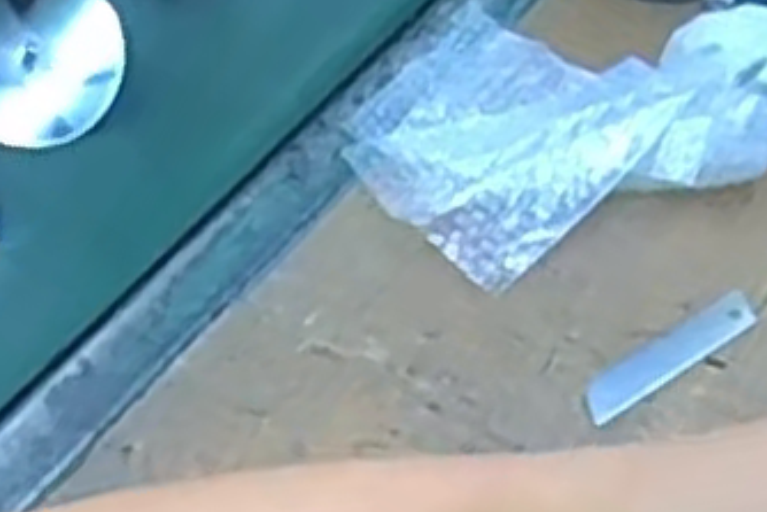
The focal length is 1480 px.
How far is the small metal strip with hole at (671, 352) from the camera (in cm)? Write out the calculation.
Edges: (586, 411), (751, 306)
Physical size ~ 8.2 cm
Size in the image = sqrt((751 - 586)**2 + (411 - 306)**2) = 196 px
Distance from the camera = focal length * physical size / size in the image = 1480 * 8.2 / 196 = 61.9 cm
